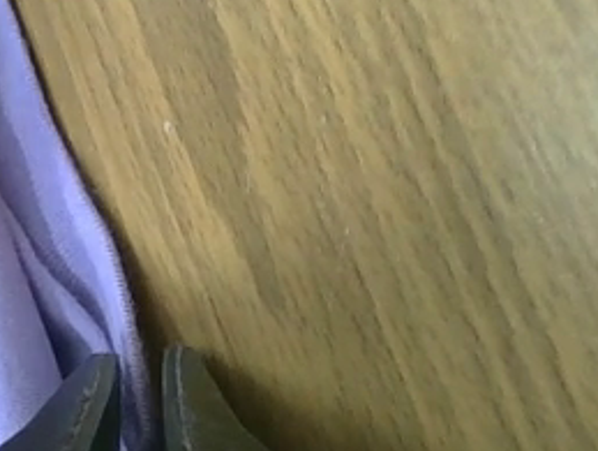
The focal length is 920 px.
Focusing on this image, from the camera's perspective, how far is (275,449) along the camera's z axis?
122 millimetres

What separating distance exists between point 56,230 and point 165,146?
0.03 meters

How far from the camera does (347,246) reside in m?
0.11

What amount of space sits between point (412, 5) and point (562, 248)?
29mm

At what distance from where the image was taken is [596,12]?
84 mm

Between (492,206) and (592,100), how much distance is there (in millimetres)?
14

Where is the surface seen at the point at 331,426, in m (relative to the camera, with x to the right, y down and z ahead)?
(0.004, 0.025, 0.115)

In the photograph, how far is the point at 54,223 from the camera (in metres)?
0.15

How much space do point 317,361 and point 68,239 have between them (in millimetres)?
56

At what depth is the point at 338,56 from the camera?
0.10 metres

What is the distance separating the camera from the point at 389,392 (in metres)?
0.11

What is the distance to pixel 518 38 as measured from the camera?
0.294 ft

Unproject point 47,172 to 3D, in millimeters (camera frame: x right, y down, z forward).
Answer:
(-43, -9, 151)

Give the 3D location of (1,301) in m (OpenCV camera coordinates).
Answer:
(-0.051, 0.013, 0.150)

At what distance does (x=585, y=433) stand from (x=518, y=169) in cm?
2.6

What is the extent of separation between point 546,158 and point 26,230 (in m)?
0.10

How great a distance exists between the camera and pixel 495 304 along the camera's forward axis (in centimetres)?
9.6

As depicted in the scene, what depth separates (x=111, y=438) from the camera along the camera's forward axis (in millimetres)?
123
